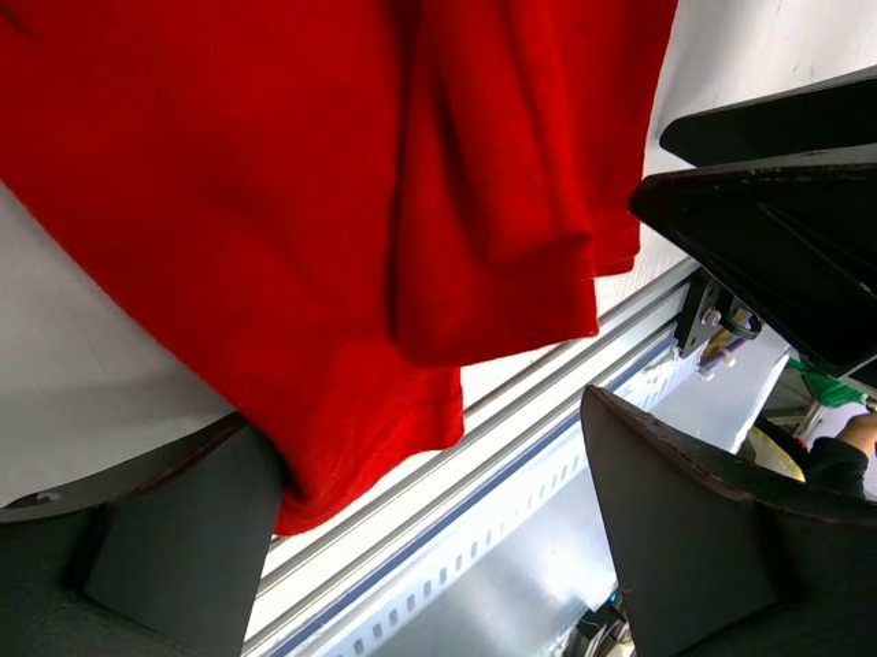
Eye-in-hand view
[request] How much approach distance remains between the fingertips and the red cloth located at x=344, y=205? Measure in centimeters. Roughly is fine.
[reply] Still 3 cm.
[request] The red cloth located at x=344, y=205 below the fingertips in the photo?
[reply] No.
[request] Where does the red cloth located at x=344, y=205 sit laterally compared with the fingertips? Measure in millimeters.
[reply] 22 mm left.
